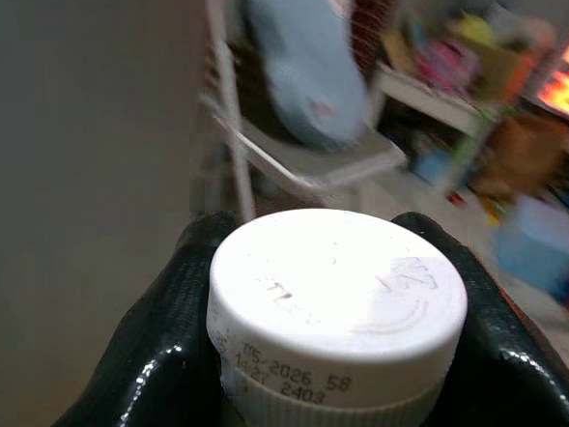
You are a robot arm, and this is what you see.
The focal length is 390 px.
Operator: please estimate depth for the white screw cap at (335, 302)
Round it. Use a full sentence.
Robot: The camera is separated from the white screw cap at (335, 302) by 0.06 meters.
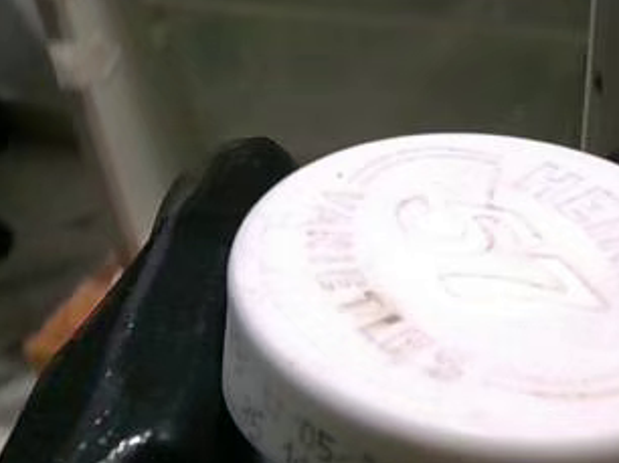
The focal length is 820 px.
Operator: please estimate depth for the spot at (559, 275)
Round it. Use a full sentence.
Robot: The camera is separated from the spot at (559, 275) by 0.06 meters.
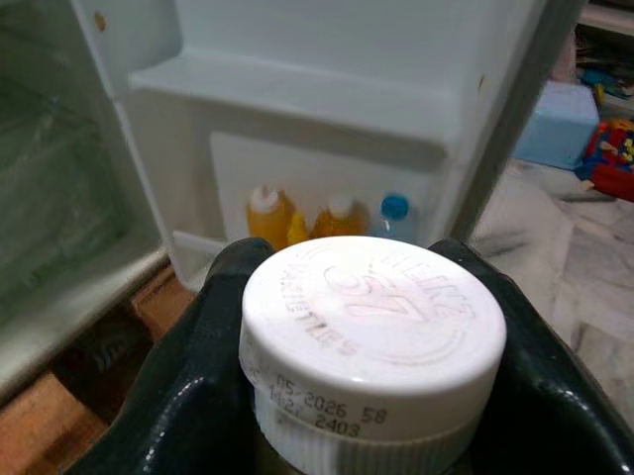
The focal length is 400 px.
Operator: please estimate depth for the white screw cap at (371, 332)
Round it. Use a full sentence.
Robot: The camera is separated from the white screw cap at (371, 332) by 0.06 meters.
